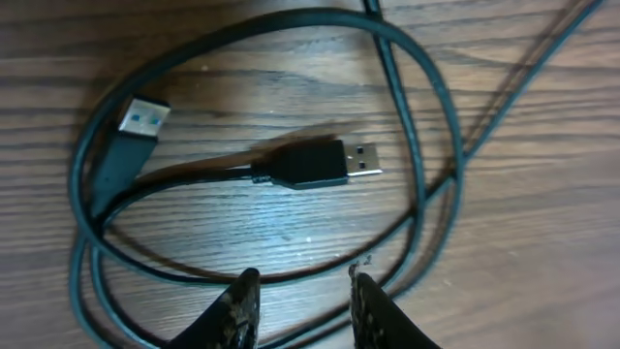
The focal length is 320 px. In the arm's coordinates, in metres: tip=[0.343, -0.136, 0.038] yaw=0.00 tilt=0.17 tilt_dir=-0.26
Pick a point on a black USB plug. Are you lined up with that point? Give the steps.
Black USB plug: at (311, 165)
Spot straight below the gripper: (291, 200)
Gap right in the image ~ 0.007 m
Gap up in the image ~ 0.022 m
Image right, in the arm's axes = (cos(yaw), sin(yaw)) = (cos(0.00), sin(0.00)) = (1.000, 0.000)
Image up, in the arm's axes = (-sin(yaw), cos(yaw)) = (0.000, 1.000)
Move = gap right * image right + gap up * image up = 0.007 * (1.000, 0.000) + 0.022 * (0.000, 1.000) = (0.007, 0.022) m
Target = tip + move = (0.343, -0.136) + (0.007, 0.022) = (0.350, -0.114) m
Length of the move = sqrt(0.007**2 + 0.022**2) = 0.023 m
Lined up (within 0.02 m)? 0.023 >= 0.02, so no
